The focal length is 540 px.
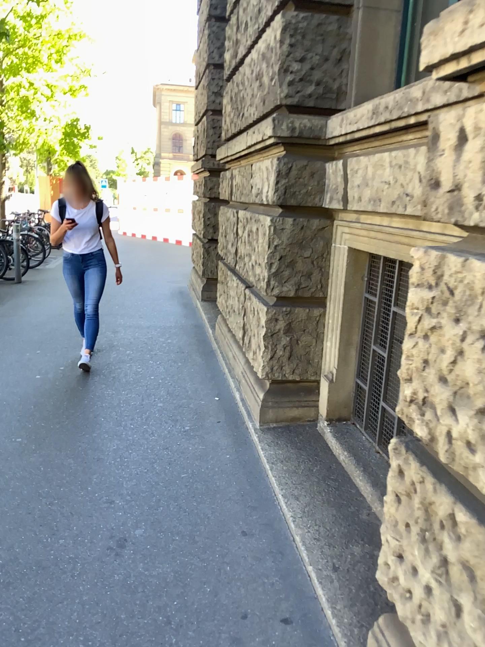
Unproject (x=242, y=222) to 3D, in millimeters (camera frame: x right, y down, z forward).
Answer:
(-7, -665, 3602)

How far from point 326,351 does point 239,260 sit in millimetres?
987

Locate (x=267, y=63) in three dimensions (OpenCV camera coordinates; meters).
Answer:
(0.14, -1.49, 3.09)

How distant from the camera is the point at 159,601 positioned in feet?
6.23

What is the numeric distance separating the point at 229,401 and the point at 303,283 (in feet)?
3.79

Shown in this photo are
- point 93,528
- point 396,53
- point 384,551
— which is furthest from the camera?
point 396,53

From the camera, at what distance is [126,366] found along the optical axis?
4.47m

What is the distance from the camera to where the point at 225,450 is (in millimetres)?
3031

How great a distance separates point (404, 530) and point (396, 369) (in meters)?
1.24

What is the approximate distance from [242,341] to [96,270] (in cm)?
150

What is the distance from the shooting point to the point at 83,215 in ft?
14.1

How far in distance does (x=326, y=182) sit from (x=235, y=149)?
1.03m

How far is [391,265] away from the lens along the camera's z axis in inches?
103

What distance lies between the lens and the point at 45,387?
3.98m

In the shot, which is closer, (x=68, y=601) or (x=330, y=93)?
(x=68, y=601)

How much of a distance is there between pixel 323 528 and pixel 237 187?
2387mm

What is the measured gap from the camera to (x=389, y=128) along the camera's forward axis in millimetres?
2195

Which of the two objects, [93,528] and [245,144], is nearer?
[93,528]

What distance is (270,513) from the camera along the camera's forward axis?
8.00 ft

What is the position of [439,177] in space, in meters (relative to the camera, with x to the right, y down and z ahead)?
(0.44, -0.32, 1.20)

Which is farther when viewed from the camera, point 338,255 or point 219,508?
point 338,255

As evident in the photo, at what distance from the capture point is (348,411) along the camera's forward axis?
3084 millimetres

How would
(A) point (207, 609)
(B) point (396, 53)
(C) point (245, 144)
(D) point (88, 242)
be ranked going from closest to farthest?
(A) point (207, 609) < (B) point (396, 53) < (C) point (245, 144) < (D) point (88, 242)
